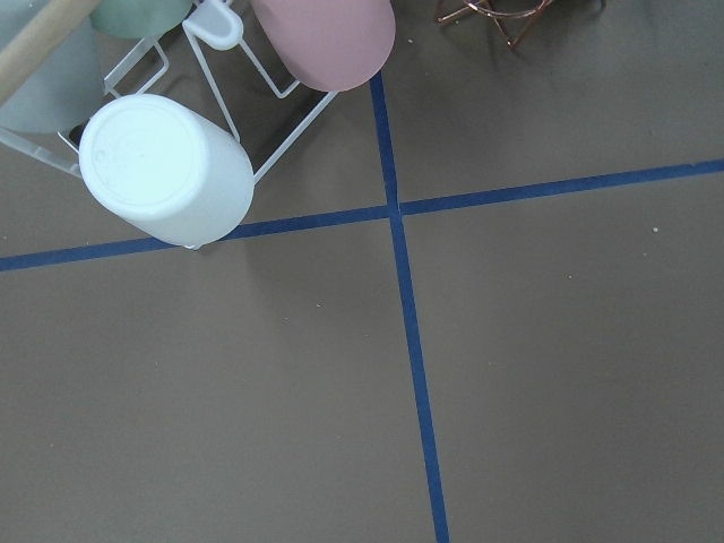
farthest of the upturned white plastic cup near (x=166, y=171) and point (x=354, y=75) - point (x=354, y=75)
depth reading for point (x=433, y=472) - 39.5 cm
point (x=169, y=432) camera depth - 39.0 cm
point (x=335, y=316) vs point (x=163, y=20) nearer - point (x=163, y=20)
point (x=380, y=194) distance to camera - 39.9 cm
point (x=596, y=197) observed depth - 40.3 cm
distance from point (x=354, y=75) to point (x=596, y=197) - 21.0 cm
